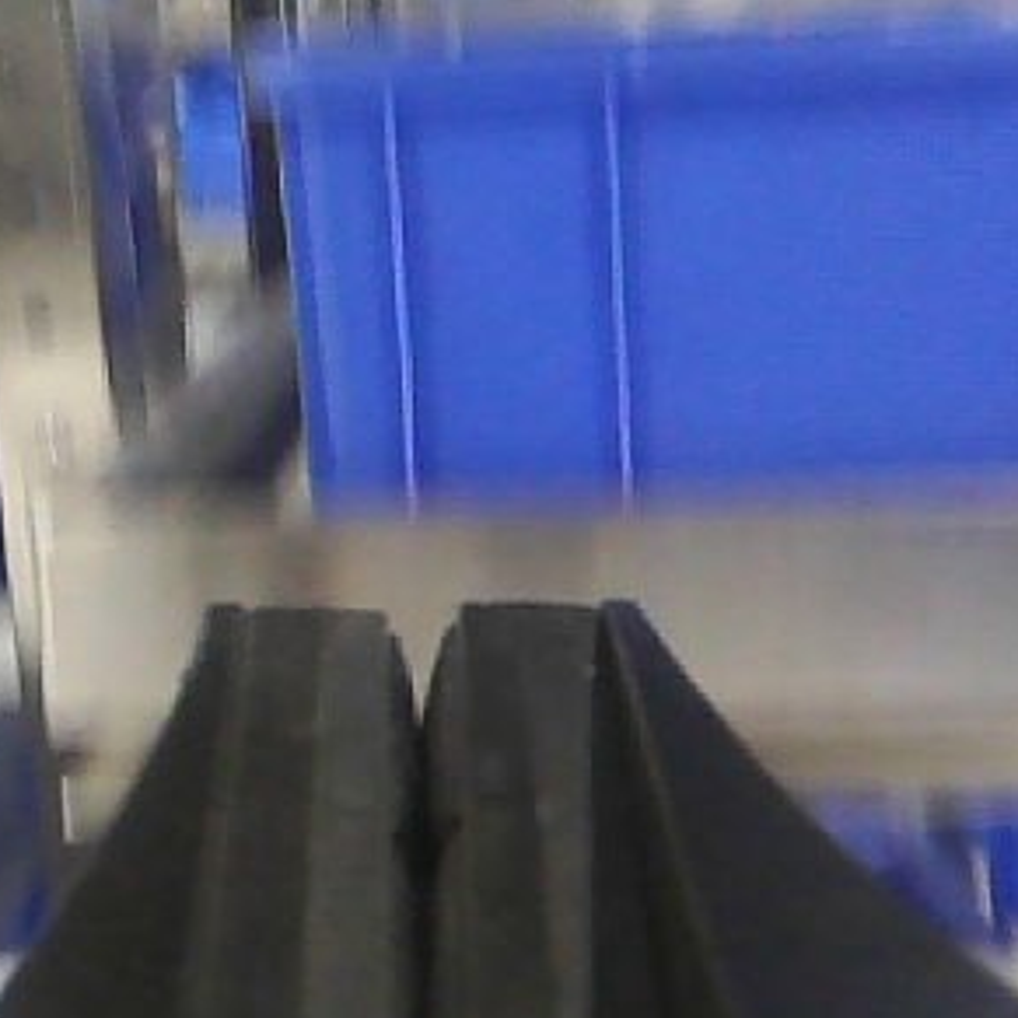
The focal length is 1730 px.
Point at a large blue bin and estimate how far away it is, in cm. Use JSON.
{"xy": [645, 267], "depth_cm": 51.8}
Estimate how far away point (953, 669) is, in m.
0.52
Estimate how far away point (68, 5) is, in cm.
61.1
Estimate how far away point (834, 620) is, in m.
0.52
